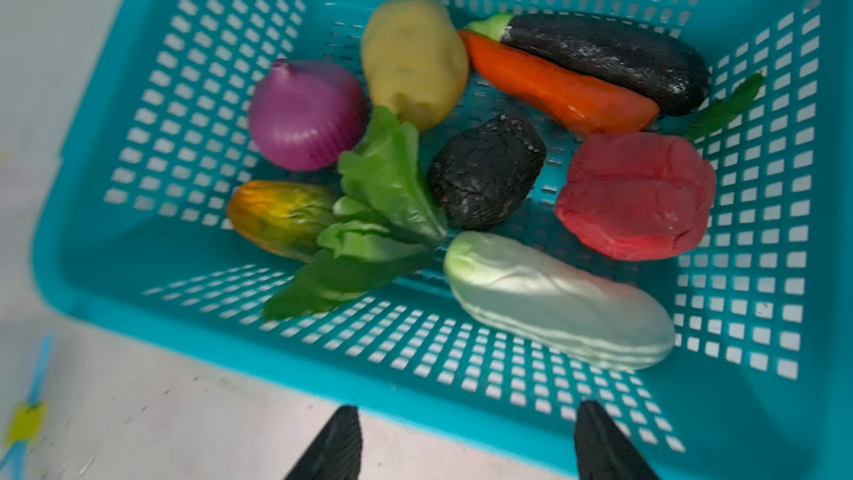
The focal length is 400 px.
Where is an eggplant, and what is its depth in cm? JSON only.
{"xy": [610, 49], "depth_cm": 24.9}
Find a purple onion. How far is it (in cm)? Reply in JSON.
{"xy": [308, 112], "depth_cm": 23.9}
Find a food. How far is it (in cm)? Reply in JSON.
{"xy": [637, 193], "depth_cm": 19.5}
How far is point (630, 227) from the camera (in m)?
0.196
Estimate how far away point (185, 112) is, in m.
0.238
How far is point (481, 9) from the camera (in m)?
0.289
